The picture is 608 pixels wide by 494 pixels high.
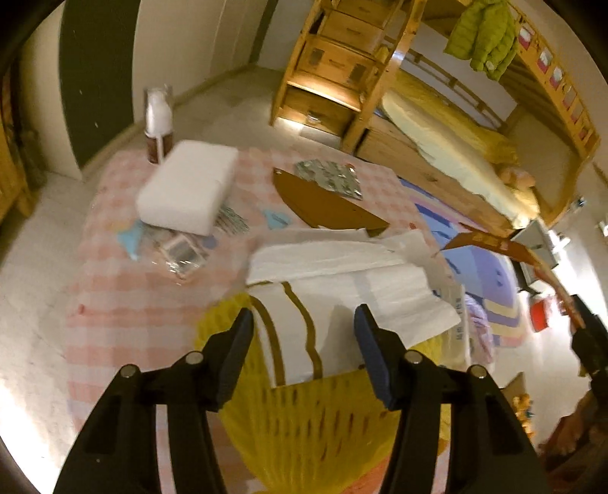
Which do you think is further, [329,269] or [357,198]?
[357,198]

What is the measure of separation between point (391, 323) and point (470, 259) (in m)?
1.346

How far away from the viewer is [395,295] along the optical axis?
132 millimetres

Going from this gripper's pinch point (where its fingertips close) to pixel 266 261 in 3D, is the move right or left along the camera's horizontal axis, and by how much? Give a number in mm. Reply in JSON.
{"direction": "left", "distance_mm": 25}

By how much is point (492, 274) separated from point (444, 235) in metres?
0.499

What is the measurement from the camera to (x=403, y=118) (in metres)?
0.937

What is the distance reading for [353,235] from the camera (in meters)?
0.228

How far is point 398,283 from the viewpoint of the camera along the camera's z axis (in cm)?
13.8

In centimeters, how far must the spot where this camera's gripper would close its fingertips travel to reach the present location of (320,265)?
4.0

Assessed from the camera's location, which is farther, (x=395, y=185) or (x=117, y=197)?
(x=395, y=185)

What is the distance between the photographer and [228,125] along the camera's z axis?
3.393 feet

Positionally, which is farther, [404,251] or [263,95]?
[263,95]

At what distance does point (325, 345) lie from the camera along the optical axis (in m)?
0.105

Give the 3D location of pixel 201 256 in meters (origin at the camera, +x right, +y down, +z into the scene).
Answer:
(-0.084, 0.000, 0.181)

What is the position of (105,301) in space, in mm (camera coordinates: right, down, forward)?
(-156, 35, 133)

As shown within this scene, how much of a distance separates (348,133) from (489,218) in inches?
47.50

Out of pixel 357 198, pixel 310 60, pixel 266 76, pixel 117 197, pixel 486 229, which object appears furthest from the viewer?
pixel 266 76

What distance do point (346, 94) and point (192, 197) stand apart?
130.3cm

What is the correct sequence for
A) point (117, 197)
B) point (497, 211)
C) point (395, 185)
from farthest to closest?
point (497, 211) → point (395, 185) → point (117, 197)

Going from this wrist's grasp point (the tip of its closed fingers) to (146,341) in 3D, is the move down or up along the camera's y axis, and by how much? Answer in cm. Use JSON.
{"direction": "down", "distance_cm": 2.6}

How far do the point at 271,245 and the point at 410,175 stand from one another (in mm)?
1296

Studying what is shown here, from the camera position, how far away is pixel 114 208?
176mm

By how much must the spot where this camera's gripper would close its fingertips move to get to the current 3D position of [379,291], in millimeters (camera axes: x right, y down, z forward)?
(46, -14, 2)

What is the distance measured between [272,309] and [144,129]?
4.150ft

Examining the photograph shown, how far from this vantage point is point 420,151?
1070 millimetres

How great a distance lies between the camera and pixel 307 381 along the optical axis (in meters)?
0.099

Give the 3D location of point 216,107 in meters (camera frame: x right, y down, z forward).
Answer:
(-0.515, -0.890, 1.118)
